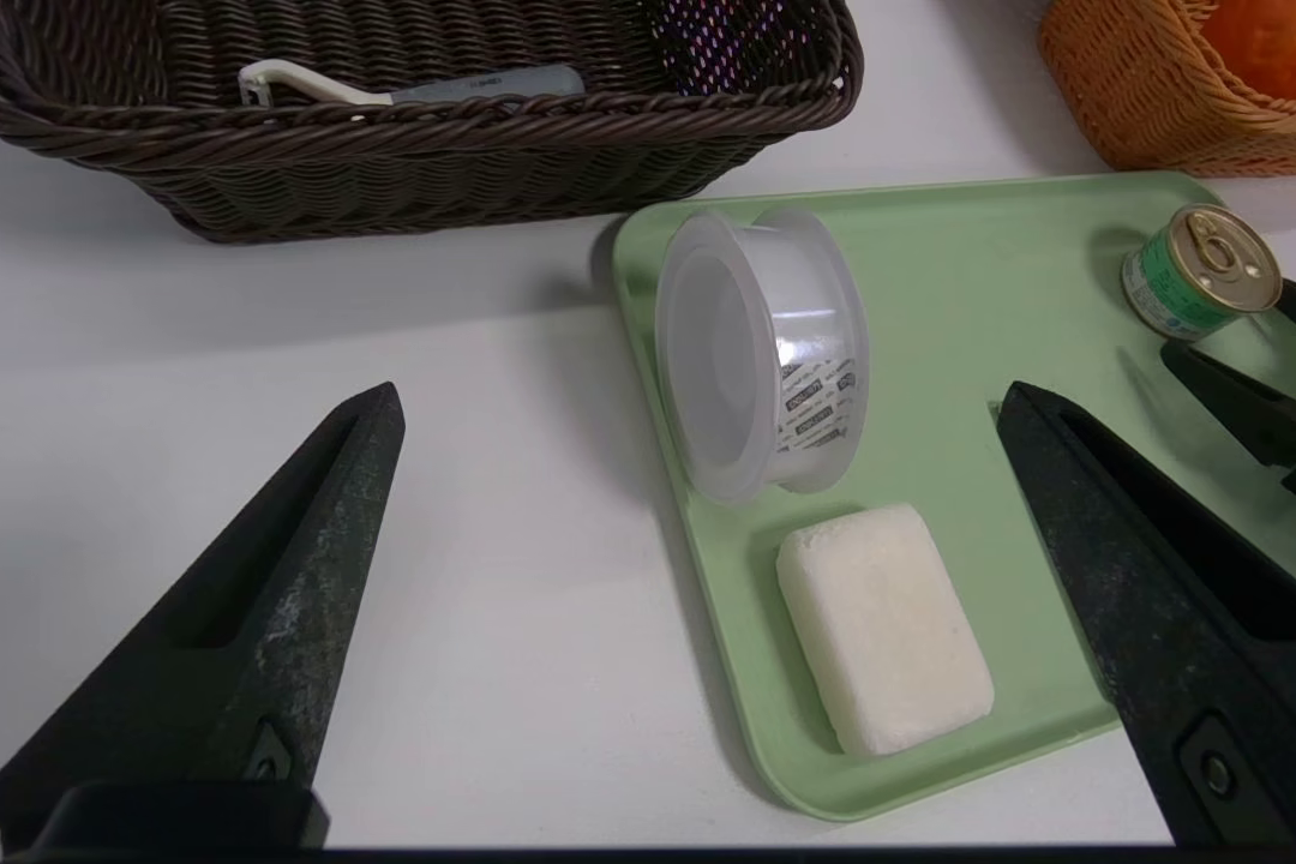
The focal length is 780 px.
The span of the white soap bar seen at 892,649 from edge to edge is 6.3 centimeters.
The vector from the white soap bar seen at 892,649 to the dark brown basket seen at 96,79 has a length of 35.3 centimeters.
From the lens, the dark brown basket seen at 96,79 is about 27.5 centimeters away.
